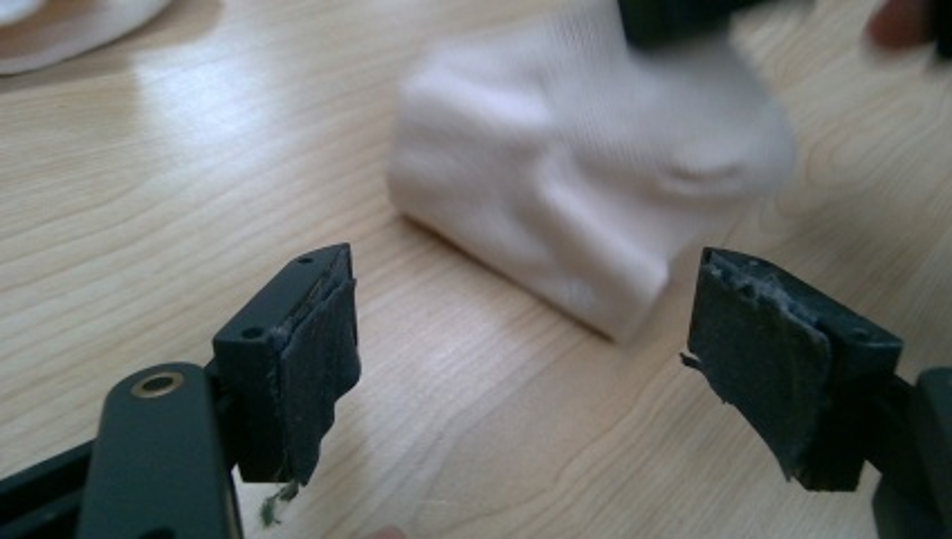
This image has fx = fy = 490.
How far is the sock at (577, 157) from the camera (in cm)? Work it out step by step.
Actual size ≈ 6.7 cm
Opposite edges: (507, 274), (641, 54)
Size in the image = sqrt((641 - 507)^2 + (274 - 54)^2) = 258 px
Depth = focal length * actual size / size in the image = 490 * 6.7 / 258 = 12.7 cm
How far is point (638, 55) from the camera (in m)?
0.111
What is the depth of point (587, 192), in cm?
12.4
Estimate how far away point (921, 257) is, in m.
0.182
